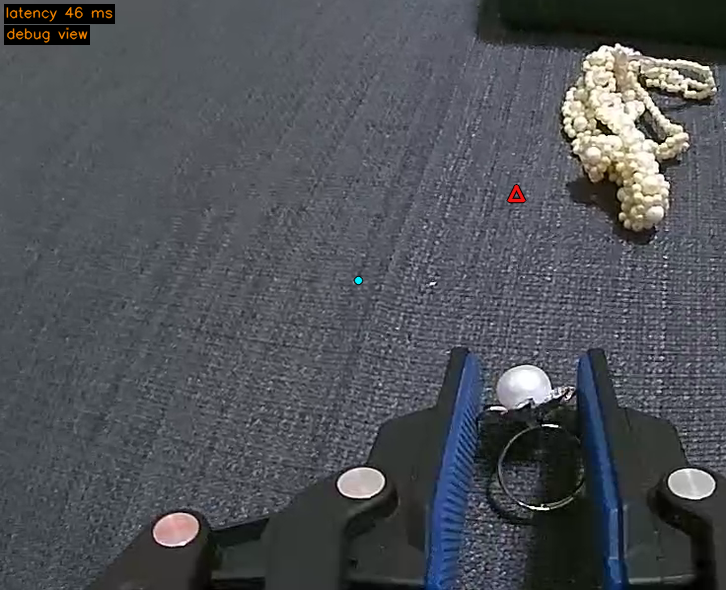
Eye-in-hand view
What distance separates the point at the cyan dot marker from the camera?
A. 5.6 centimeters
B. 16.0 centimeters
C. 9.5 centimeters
B.
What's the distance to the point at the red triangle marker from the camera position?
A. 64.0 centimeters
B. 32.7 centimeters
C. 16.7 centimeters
C.
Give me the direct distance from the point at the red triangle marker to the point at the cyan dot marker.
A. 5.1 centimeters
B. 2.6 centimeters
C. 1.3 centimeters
A.
